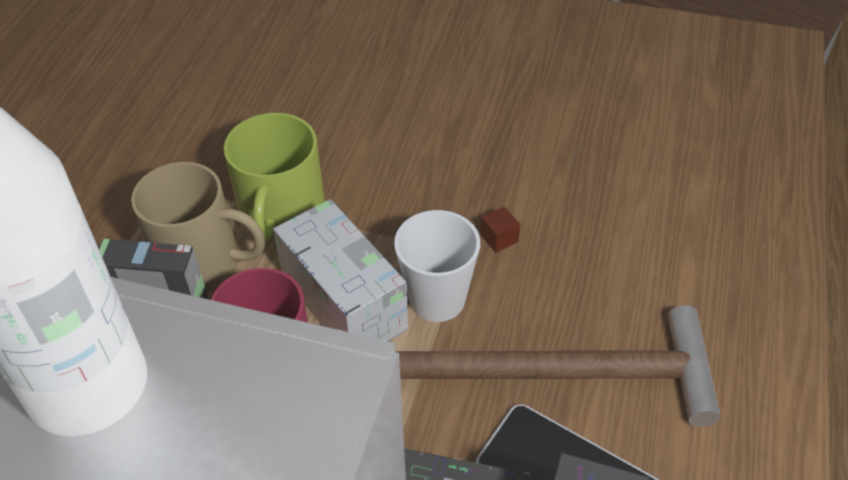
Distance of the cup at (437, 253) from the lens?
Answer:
The camera is 0.900 metres from the cup at (437, 253).
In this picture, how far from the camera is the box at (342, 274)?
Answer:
Approximately 0.834 metres.
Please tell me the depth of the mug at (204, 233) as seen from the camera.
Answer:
Approximately 0.859 metres.
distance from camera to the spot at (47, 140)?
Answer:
I'd estimate 1.056 metres.
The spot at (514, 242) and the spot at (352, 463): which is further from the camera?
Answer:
the spot at (514, 242)
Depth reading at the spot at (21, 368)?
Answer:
About 0.406 metres.
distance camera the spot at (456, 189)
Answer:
1.002 metres.
